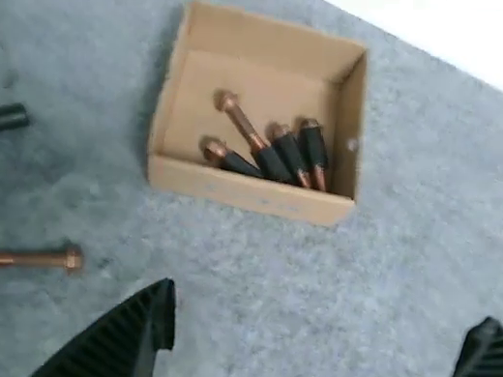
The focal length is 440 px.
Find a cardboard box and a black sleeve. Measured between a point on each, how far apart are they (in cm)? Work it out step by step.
Cardboard box: at (247, 191), depth ≈ 31.7 cm
Black sleeve: at (3, 118), depth ≈ 33.5 cm
Difference in the image plane ≈ 19.3 cm
Depth difference = 33.5 − 31.7 = 1.8 cm
Total distance = √(difference in the image plane² + depth difference²) = √(19.3² + 1.8²) = 19.4 cm
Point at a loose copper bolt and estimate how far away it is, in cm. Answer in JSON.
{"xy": [29, 259], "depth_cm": 30.6}
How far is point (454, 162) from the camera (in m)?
0.397
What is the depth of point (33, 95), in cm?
35.8
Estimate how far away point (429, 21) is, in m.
0.414
